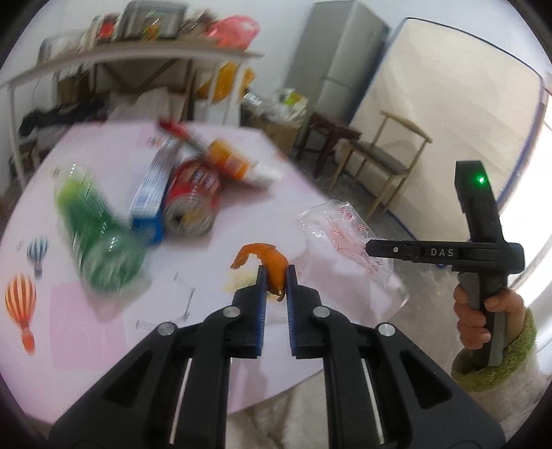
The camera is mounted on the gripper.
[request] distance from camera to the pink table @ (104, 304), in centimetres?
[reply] ~14.0cm.
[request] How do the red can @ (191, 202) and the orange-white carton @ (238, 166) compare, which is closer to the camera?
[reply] The red can.
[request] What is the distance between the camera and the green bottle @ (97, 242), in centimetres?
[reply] ~12.4cm.
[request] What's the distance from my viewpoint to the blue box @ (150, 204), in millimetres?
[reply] ~197mm.
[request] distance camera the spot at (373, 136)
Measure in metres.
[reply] ~1.624m.
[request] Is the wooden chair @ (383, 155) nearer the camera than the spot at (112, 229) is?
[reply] No.
